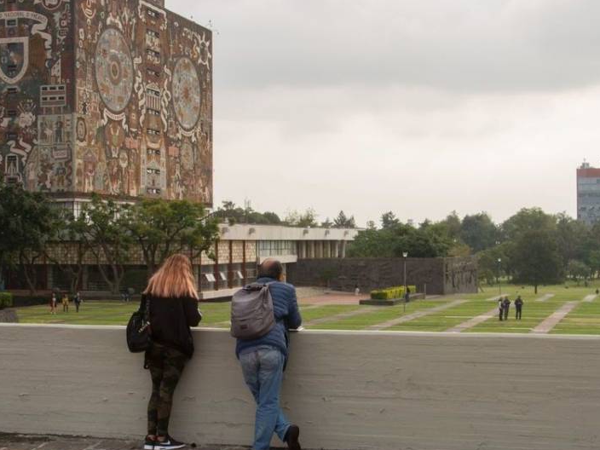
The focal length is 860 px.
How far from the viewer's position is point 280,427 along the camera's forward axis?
5720 mm

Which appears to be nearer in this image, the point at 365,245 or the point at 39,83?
the point at 39,83

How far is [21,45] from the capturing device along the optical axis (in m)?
50.4

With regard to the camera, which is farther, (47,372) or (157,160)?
(157,160)

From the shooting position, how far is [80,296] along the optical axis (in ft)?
164

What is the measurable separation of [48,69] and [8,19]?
3.97 meters

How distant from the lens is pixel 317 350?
5.99 metres

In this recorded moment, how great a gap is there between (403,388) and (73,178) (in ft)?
151

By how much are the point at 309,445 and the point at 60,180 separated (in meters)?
46.2

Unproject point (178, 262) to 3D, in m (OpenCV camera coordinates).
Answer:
(-0.86, 0.27, 6.09)

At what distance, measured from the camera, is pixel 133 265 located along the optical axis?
52015 mm

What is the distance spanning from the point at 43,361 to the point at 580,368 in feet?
12.8

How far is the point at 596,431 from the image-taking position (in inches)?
212

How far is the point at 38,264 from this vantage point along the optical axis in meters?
53.1

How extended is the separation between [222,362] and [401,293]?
165 feet

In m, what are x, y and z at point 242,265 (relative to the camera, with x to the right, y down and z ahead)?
(-4.00, 2.82, 59.81)

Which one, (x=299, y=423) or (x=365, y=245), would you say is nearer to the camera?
(x=299, y=423)

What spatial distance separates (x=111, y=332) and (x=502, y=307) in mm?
33611

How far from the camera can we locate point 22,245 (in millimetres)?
45615

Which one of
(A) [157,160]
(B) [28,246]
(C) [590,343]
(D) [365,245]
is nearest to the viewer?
(C) [590,343]

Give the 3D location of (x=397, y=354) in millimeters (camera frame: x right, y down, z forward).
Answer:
(666, 881, 5836)

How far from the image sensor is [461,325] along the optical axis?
36102 mm

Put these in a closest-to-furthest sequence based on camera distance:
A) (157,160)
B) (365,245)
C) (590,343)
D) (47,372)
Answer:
(590,343) < (47,372) < (157,160) < (365,245)
